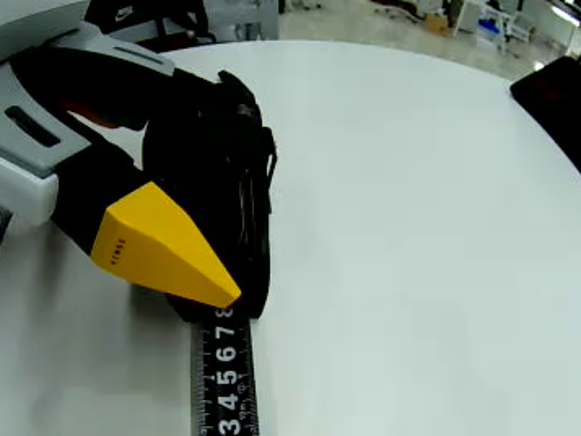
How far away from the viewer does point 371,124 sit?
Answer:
Approx. 11.0 in.
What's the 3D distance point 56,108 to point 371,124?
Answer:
Approx. 9.2 in.
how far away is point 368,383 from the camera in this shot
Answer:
Approx. 5.4 in.
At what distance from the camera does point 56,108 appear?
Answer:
Approx. 4.1 in.
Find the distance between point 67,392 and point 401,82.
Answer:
Approx. 15.9 in.
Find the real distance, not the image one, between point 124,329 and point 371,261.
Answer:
Approx. 5.2 in.
